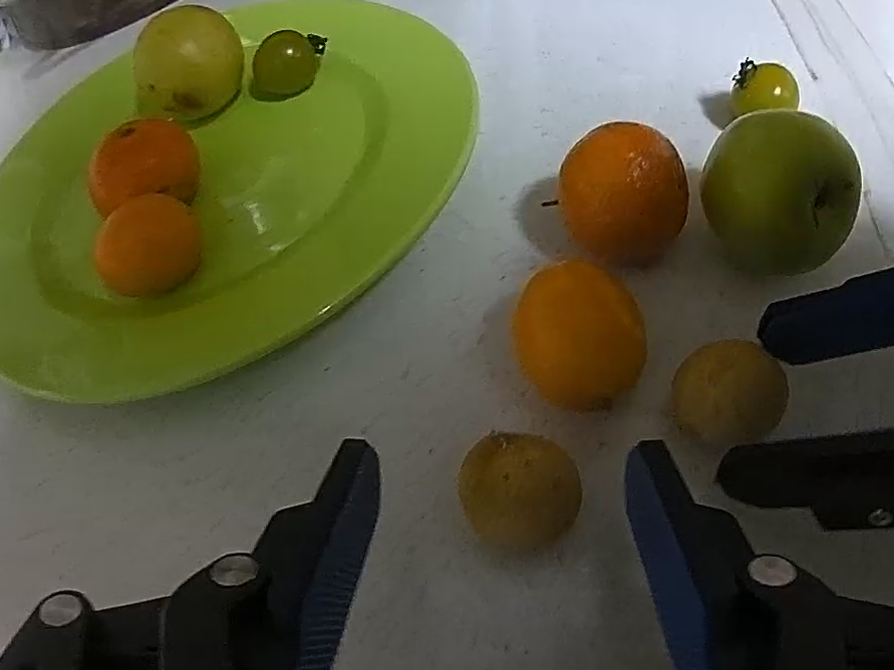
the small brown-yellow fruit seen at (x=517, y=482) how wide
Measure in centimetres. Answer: 2.6 centimetres.
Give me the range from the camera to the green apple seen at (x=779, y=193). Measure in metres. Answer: 0.152 metres.
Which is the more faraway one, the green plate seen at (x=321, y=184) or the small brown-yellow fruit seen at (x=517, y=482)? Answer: The green plate.
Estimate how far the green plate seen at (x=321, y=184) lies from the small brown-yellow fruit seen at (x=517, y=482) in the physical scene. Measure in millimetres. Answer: 132 millimetres.
